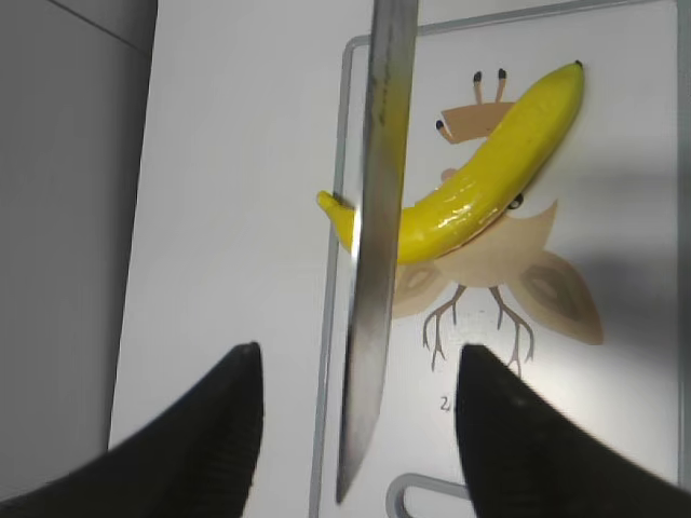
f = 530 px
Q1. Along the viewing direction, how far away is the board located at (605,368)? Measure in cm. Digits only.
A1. 29.3

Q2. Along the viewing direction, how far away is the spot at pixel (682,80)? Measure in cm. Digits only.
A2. 29.7

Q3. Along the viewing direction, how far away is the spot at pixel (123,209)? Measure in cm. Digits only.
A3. 48.8

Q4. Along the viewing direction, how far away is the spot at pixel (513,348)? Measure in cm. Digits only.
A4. 31.6

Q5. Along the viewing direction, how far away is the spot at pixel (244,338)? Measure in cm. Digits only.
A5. 41.1

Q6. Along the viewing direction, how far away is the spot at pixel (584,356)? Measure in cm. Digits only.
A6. 29.8

